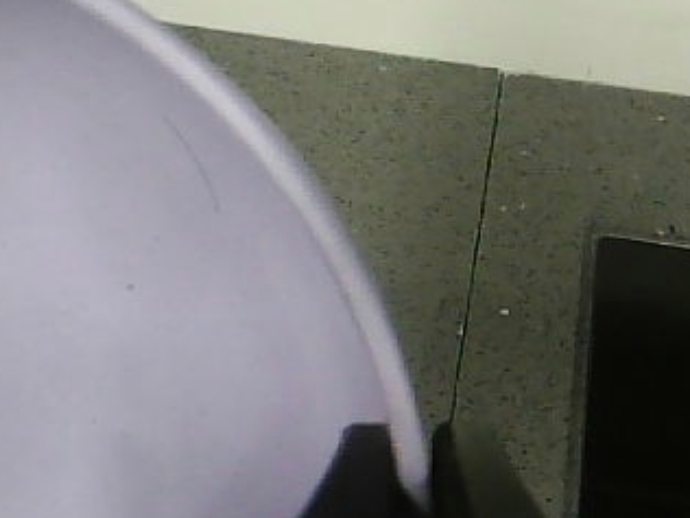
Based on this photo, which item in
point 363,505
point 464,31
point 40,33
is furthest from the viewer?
point 464,31

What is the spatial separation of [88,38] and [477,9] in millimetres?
453

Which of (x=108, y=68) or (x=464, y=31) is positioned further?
(x=464, y=31)

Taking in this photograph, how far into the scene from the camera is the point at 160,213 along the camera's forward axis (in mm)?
154

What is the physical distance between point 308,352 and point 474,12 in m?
0.45

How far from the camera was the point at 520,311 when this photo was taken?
20.47 inches

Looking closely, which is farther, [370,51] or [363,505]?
[370,51]

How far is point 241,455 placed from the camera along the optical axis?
15.8 centimetres

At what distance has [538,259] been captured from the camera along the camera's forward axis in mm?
535

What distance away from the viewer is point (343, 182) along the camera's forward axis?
56.2cm

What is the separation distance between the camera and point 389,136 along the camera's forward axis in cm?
57.6

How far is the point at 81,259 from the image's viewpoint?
0.16 m

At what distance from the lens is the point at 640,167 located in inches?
22.08

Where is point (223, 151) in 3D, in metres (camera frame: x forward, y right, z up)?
(0.143, -0.015, 0.014)

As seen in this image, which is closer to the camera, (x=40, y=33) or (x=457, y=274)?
(x=40, y=33)

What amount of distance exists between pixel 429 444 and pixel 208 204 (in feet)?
0.17

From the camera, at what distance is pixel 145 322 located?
0.537ft

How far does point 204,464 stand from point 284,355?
0.94 inches

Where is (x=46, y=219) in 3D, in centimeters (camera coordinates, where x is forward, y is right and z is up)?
(16.3, -4.3, 0.6)

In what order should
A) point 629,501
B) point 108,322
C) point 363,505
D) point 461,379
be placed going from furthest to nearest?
point 461,379 > point 629,501 > point 108,322 > point 363,505

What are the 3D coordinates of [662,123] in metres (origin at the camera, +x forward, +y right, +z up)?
(0.576, 0.173, 0.073)

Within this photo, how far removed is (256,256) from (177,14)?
0.49 metres
